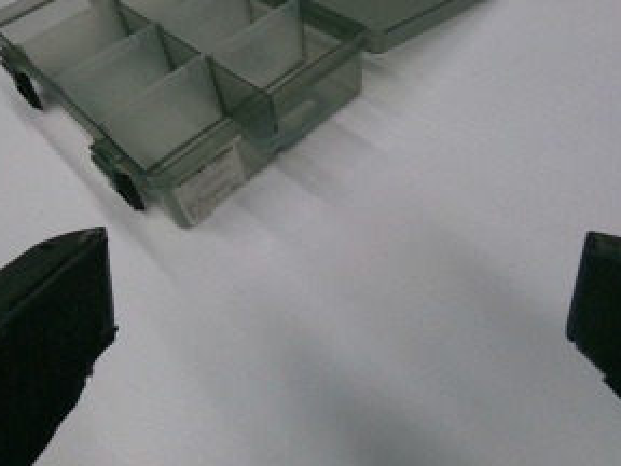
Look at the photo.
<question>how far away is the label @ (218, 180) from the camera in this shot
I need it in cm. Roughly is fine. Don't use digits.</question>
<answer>Twenty-two centimetres.</answer>
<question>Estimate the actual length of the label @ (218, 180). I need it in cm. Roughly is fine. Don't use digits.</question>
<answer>Three centimetres.</answer>
